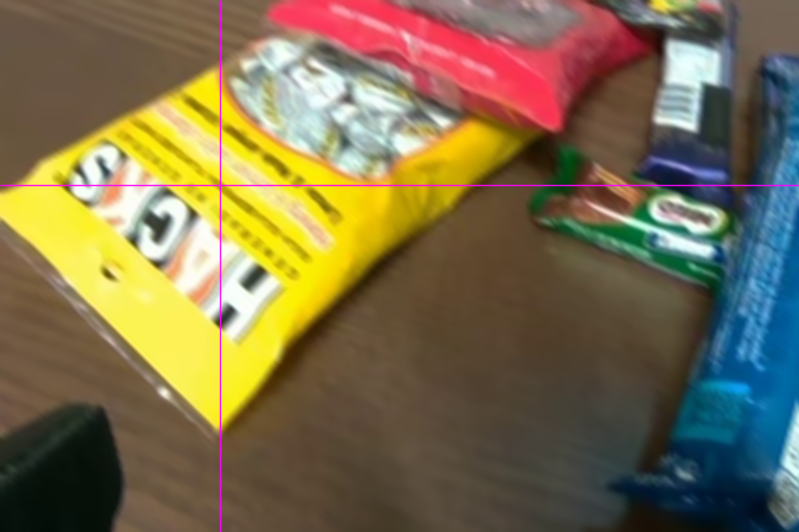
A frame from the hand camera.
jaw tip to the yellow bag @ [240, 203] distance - 17.4 centimetres
